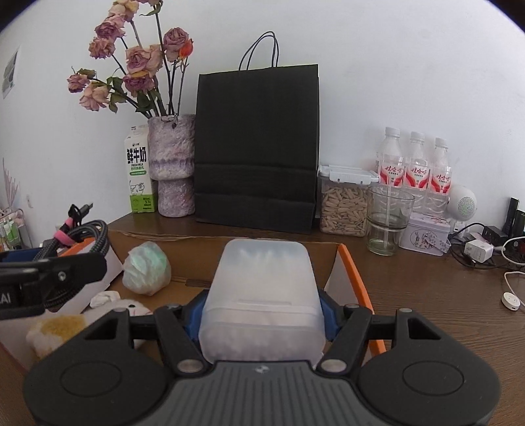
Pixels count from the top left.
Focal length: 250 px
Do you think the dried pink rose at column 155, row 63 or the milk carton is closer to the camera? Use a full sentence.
In the comparison between the dried pink rose at column 155, row 63 and the milk carton, the closer to the camera is the dried pink rose.
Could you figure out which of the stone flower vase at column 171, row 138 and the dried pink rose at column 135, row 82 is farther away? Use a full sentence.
Between the stone flower vase at column 171, row 138 and the dried pink rose at column 135, row 82, the one lying at greater depth is the stone flower vase.
